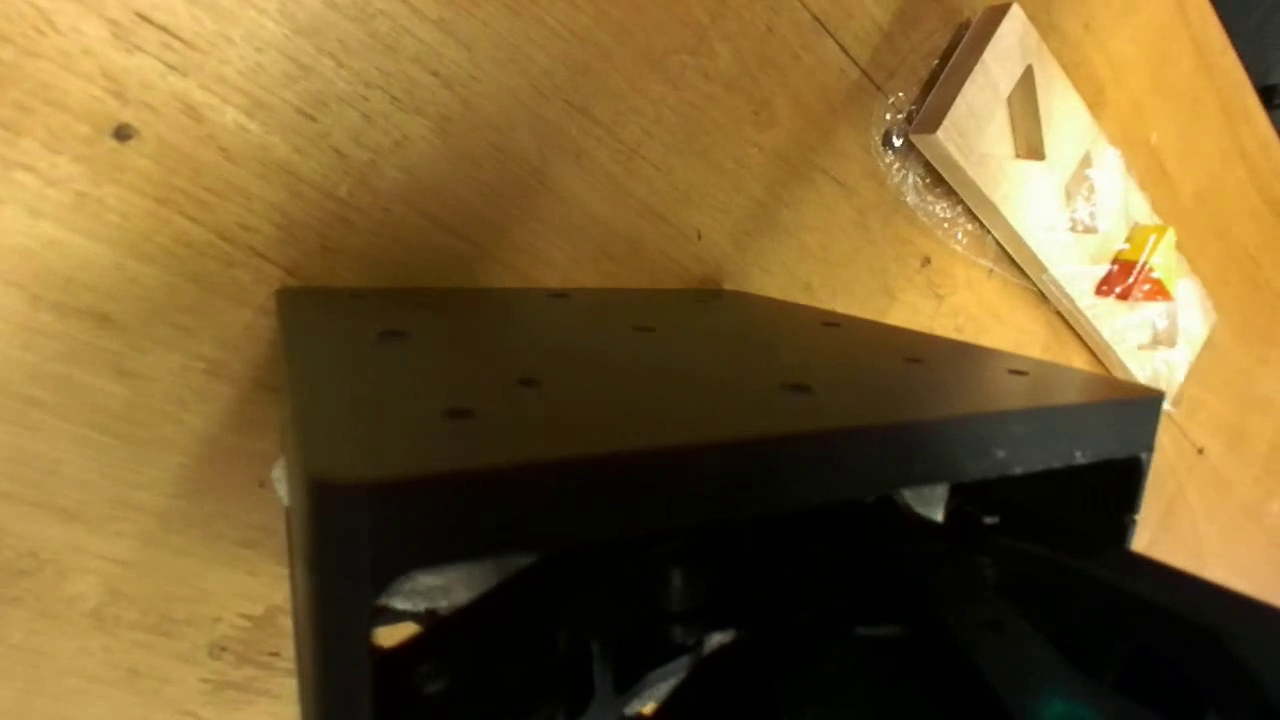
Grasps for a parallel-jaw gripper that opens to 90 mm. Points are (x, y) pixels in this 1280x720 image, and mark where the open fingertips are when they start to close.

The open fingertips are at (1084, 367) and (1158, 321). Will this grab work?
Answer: No

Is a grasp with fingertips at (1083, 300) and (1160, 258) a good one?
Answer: Yes

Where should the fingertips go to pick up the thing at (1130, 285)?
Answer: [[1108, 326], [1146, 194]]

